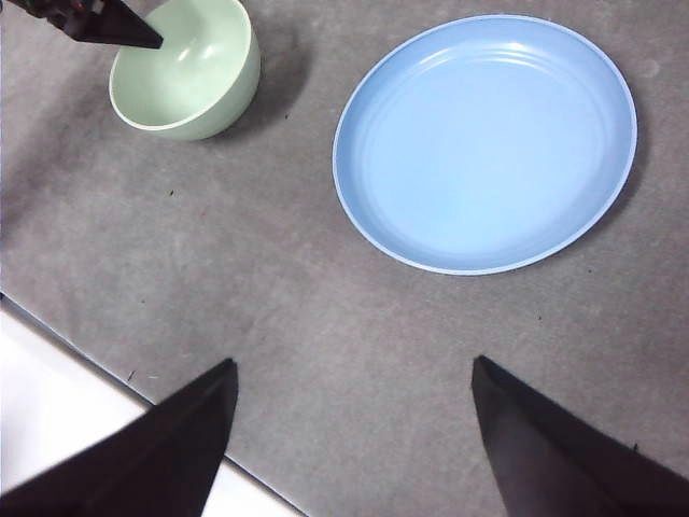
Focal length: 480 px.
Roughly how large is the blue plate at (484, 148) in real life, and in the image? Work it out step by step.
Real size ≈ 19.8 cm
Edge pixels: (348, 213), (621, 76)
Apparent size = √((621 - 348)² + (213 - 76)²) = 305 px
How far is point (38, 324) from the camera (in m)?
0.432
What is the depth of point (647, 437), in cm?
26.7
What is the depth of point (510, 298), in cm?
31.4
